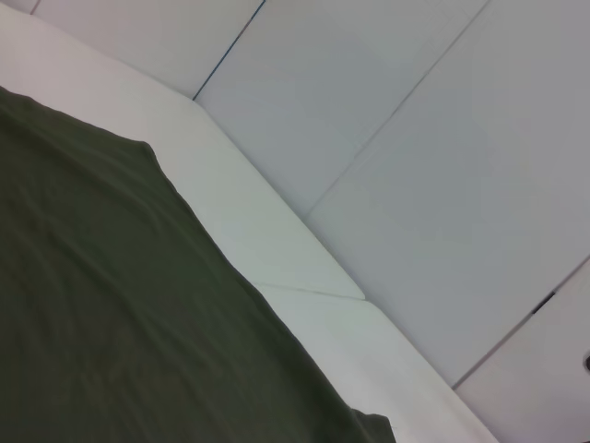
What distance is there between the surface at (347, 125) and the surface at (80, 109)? 46.3 cm
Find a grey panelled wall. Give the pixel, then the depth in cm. (415, 138), 91.6 cm
